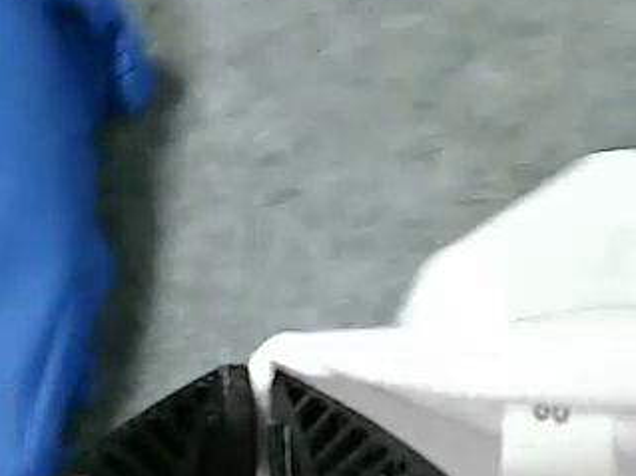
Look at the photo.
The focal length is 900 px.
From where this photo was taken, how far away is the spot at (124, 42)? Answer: It's 27.1 centimetres away.
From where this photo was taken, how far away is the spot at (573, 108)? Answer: It's 27.7 centimetres away.
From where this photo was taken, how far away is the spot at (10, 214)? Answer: It's 23.7 centimetres away.
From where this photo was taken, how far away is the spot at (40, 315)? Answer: It's 24.0 centimetres away.
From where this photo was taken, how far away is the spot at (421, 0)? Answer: It's 28.7 centimetres away.
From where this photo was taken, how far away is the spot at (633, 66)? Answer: It's 27.8 centimetres away.
